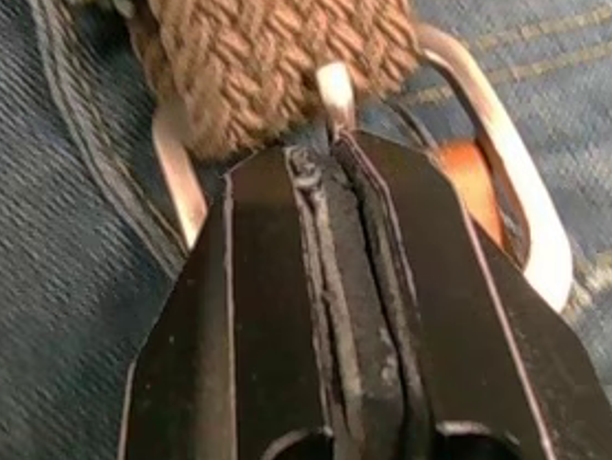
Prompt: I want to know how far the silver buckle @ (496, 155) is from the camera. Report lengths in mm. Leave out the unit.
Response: 105

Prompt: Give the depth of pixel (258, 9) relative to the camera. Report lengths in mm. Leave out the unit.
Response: 93

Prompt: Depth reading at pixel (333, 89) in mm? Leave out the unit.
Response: 95

